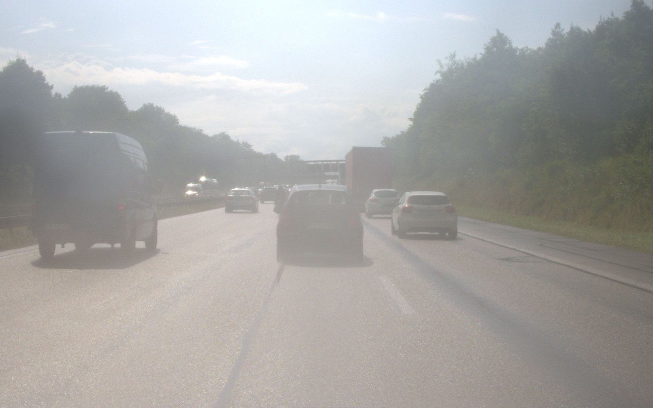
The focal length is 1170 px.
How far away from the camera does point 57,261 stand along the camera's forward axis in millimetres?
23022

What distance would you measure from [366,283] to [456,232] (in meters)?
16.8

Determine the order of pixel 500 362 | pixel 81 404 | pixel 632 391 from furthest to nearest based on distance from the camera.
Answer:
pixel 500 362
pixel 632 391
pixel 81 404

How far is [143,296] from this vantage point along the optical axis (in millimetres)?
15807

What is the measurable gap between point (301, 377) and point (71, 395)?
1894 millimetres

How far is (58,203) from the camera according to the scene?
2292 cm

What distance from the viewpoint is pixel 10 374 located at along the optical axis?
9296mm

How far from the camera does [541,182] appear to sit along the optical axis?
225 ft

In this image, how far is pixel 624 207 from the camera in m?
45.0

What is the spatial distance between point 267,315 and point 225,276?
220 inches

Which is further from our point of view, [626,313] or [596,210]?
[596,210]

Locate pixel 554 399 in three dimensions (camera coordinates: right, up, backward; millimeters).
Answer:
(1651, -1420, -8347)

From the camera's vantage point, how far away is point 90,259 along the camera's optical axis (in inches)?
934

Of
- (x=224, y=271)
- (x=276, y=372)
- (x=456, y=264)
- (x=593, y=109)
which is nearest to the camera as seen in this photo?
(x=276, y=372)

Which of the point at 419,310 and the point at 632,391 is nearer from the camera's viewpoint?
the point at 632,391

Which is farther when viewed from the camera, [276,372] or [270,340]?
[270,340]

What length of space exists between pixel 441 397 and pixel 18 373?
348 cm

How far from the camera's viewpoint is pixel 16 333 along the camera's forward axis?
11.8 m

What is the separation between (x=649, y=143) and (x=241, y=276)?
41.5 m

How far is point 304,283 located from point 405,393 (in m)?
9.76

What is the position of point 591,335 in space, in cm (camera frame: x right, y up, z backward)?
(274, -138, -1195)

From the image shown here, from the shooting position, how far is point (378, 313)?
13902mm

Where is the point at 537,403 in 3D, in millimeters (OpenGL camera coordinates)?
(1503, -1430, -8232)
